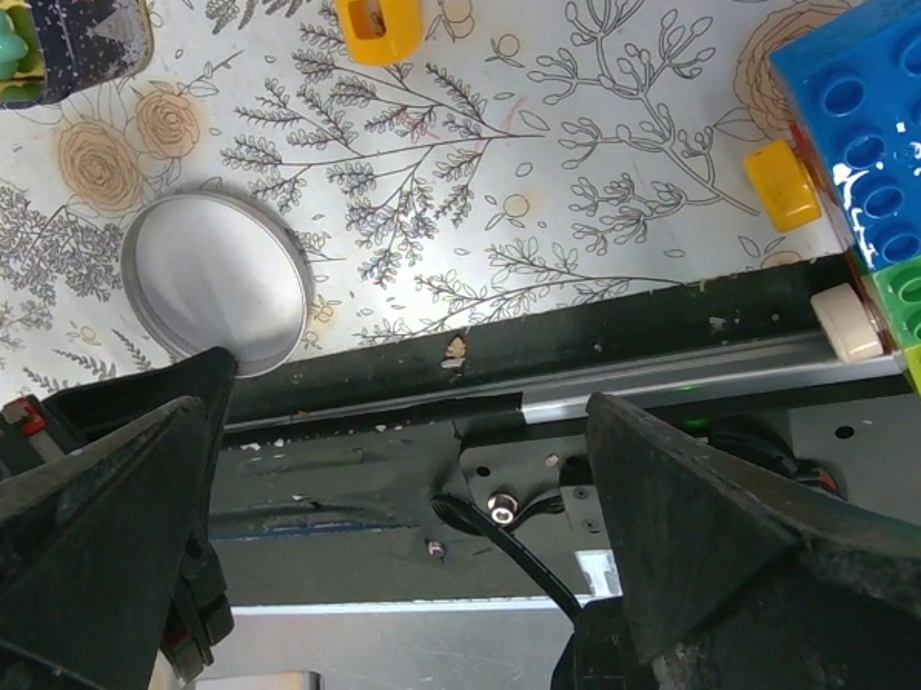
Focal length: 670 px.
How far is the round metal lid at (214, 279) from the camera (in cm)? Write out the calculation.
True size: about 8.7 cm
Endpoints: (124, 247), (307, 312)
Apparent size = sqrt((307 - 124)^2 + (312 - 247)^2) = 194 px
Depth = focal length * true size / apparent size = 670 * 8.7 / 194 = 30.0 cm
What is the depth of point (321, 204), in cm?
26.1
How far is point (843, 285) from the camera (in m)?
0.23
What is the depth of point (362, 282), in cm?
27.5
